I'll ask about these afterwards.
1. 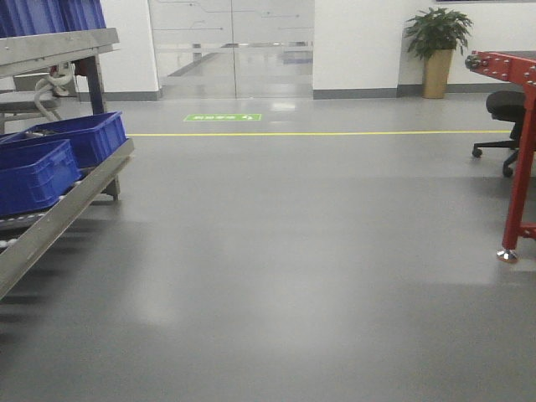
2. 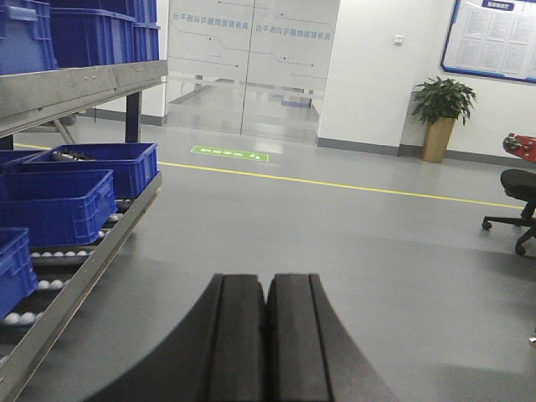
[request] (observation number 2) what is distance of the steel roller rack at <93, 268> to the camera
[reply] 1.24 meters
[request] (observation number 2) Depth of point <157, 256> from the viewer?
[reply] 2.01 meters
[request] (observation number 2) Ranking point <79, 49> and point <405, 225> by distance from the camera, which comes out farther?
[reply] point <405, 225>
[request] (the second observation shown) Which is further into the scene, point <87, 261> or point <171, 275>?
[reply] point <171, 275>
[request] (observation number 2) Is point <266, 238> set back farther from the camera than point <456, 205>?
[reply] no
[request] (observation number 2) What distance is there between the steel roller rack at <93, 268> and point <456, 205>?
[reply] 2.95 meters
